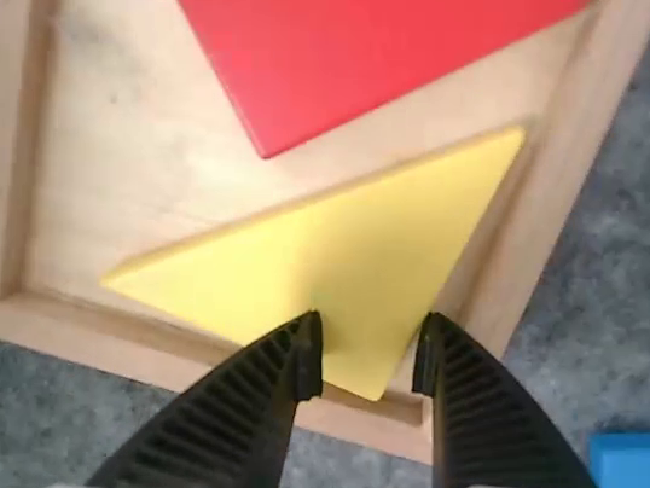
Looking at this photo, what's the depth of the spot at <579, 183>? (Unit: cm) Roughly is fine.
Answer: Roughly 11 centimeters
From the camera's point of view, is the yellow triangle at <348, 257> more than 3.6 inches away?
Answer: Yes
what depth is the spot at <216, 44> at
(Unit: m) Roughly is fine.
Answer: Roughly 0.11 meters
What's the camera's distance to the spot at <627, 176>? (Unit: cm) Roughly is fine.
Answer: Roughly 11 centimeters
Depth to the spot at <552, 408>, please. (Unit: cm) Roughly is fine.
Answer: Roughly 13 centimeters
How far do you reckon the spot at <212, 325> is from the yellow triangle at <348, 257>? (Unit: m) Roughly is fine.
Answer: Roughly 0.04 meters
